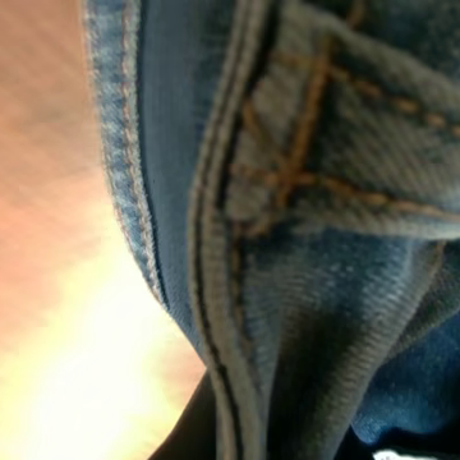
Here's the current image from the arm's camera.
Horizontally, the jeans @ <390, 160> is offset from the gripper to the right.
